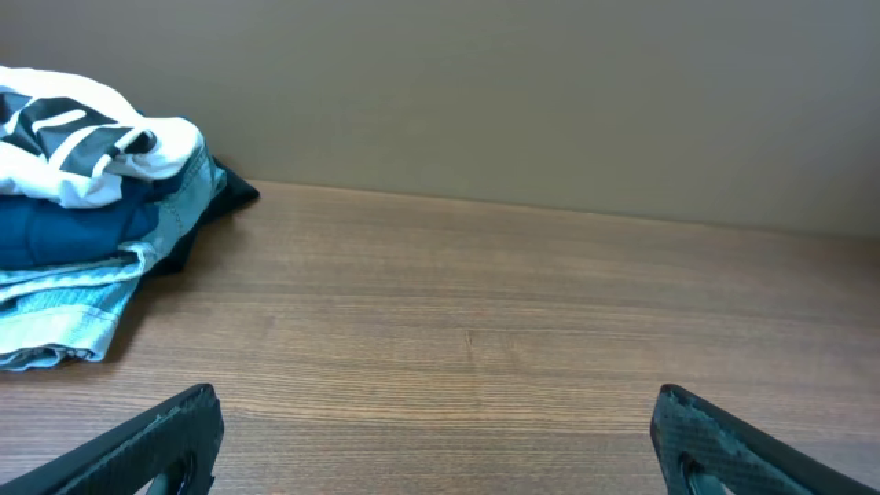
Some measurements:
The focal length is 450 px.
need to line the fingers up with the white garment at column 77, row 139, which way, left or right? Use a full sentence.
To grasp the white garment at column 77, row 139, the jaws have to slide left.
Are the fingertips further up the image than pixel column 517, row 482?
Yes.
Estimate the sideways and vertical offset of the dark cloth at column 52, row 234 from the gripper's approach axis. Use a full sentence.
The in-plane displacement from the gripper axis to the dark cloth at column 52, row 234 amounts to 27.3 centimeters left and 5.6 centimeters down.
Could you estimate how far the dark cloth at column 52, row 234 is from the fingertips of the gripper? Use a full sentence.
The distance from the fingertips to the dark cloth at column 52, row 234 is 35.0 centimeters.
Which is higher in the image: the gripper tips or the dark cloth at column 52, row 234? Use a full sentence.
In the image, the dark cloth at column 52, row 234 appears higher than the gripper tips.
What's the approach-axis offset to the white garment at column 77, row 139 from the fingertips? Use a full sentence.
Looking down the gripper's axis, the fingertips are behind the white garment at column 77, row 139 by 24.9 centimeters.
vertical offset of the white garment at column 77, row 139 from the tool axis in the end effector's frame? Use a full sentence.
In the wrist camera image, the vertical offset of the white garment at column 77, row 139 from the gripper's pointing line is 0.3 centimeters up.
